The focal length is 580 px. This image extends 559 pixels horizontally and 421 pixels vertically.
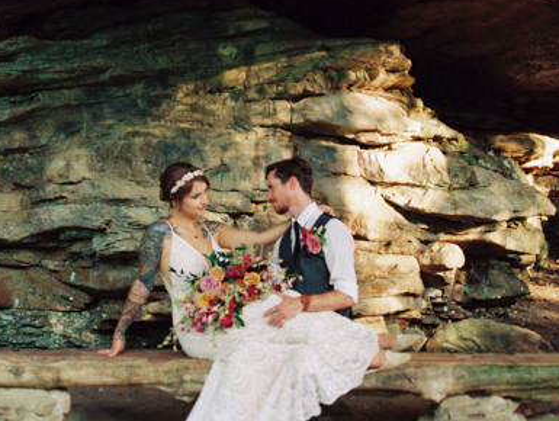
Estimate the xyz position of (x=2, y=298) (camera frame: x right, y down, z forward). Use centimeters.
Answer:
(-325, 102, 670)

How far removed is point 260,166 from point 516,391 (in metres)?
3.44

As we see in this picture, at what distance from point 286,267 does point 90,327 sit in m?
3.17

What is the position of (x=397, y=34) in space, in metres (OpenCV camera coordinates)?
(1.70, -2.58, 8.46)

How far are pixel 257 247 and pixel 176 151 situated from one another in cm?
217

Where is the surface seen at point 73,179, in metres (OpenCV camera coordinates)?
(-2.38, -0.36, 6.56)

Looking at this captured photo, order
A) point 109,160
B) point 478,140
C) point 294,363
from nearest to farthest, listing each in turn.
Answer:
point 294,363 < point 109,160 < point 478,140

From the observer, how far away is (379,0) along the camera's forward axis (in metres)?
7.69

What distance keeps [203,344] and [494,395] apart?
91.1 inches

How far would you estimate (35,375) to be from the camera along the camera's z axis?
15.3 feet

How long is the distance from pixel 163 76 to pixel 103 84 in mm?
752

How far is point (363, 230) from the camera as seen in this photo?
6.69 meters

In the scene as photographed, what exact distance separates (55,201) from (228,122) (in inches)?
87.0

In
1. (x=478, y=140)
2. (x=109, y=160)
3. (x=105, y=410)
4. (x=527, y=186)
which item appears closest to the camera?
(x=105, y=410)

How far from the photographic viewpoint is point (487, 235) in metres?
7.70

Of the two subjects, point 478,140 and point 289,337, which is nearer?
point 289,337

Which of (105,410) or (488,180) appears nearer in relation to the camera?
(105,410)

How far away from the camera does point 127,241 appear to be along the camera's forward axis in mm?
6257

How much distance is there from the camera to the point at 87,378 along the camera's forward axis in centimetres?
464

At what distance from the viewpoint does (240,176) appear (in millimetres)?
6672

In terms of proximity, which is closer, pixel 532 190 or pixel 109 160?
pixel 109 160

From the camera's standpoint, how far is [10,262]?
6.73 meters

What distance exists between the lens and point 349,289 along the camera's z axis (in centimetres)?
437
